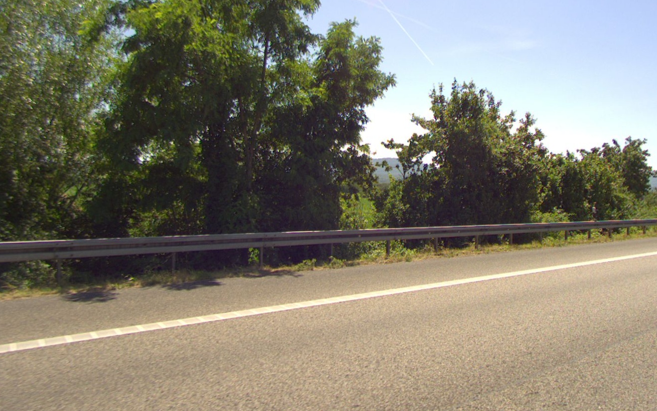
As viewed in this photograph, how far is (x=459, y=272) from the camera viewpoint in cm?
1023

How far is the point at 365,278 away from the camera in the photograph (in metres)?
9.43

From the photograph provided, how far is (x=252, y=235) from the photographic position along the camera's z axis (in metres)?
10.6

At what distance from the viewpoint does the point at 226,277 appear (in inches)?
377

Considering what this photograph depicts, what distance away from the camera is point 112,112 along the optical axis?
12.3 meters

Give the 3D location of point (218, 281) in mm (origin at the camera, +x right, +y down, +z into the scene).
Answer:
(-2006, 1338, 9114)

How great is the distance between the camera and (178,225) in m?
15.1

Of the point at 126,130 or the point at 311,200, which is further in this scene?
the point at 311,200

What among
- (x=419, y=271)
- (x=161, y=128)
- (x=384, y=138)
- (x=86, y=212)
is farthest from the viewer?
(x=384, y=138)

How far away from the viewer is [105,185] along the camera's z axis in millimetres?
13360

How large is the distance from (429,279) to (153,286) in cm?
500

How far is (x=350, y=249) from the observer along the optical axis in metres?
15.4

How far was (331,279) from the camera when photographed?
365 inches

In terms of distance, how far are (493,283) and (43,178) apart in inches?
547

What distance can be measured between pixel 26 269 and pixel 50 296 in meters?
4.16

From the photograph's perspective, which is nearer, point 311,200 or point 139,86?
point 139,86

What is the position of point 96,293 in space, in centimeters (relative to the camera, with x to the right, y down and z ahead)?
(-362, 132, 784)

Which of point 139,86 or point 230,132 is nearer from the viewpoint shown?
point 139,86

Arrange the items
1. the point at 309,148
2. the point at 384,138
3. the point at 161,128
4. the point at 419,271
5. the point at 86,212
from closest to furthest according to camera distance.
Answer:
1. the point at 419,271
2. the point at 161,128
3. the point at 86,212
4. the point at 309,148
5. the point at 384,138

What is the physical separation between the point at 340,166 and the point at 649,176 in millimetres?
32961

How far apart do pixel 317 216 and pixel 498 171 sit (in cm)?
964

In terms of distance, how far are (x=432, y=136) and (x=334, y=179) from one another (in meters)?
4.26

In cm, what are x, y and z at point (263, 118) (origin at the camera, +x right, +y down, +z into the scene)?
(-194, -252, 1499)
